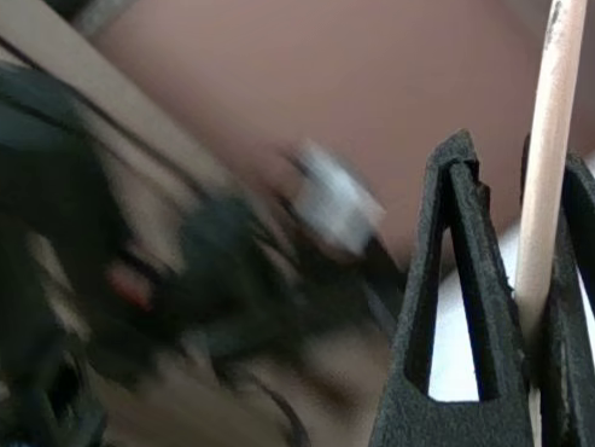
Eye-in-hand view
Estimate the distance between the camera and the surface at (459, 22). [metres] Round it.
Answer: 1.6 meters
For the log: distance between the surface at (459, 22) and the surface at (123, 3)? [metres] Round it.
Answer: 0.7 meters
Distance between the surface at (248, 24) and the surface at (380, 174) please
[metres] Round it.
Answer: 0.4 meters
Determine whether the surface at (380, 174) is positioned at a distance of less than 0.7 meters from the camera.
Answer: No
Is the surface at (129, 67) less than 3 meters away from where the picture was taken?
Answer: Yes
Now find how far the surface at (264, 93) is from the surface at (147, 191). [metres] Round it.
Answer: 0.3 meters
Camera-to-surface at (248, 24) range? [metres] Round it.
Answer: 1.6 meters
If I'm looking through this camera, how far away is the surface at (123, 3)? [metres] Round it.
Answer: 1.6 meters
